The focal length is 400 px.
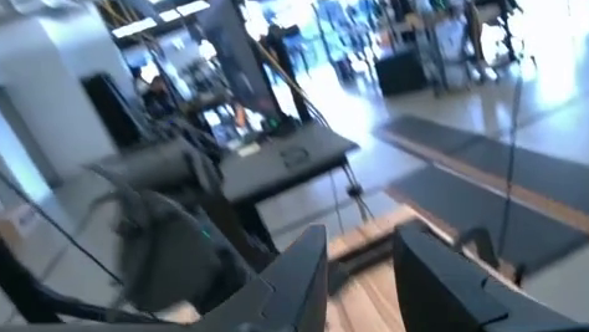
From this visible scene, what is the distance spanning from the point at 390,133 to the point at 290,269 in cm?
416.2

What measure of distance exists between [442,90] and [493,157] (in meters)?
2.218

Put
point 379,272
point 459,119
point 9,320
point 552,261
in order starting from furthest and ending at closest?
point 459,119 → point 9,320 → point 552,261 → point 379,272

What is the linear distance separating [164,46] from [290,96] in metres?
3.915

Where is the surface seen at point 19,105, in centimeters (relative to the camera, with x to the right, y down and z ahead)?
(-349.1, -77.6, 541.0)

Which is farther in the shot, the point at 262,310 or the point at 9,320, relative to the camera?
the point at 9,320

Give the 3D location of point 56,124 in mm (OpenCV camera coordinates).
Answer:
(-3103, -537, 5531)

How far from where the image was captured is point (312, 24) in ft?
17.296

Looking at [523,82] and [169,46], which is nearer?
[523,82]

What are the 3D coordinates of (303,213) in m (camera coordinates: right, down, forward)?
(0.079, 0.363, 3.109)

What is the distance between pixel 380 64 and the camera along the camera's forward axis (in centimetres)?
527.9

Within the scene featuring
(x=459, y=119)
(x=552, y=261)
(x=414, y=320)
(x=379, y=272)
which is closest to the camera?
(x=414, y=320)

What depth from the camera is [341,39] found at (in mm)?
5275

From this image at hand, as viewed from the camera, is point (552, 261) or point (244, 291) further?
point (552, 261)

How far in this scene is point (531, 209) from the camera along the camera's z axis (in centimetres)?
214.9

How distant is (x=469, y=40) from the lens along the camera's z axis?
4763 mm

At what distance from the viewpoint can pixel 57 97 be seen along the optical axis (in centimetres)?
544.9

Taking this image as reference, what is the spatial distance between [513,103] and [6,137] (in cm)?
585.3

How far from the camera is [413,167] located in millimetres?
3173

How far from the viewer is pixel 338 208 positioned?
9.787 ft

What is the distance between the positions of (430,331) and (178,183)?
11.90 inches

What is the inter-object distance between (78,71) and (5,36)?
2.872 feet

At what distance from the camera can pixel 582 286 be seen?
5.156 ft
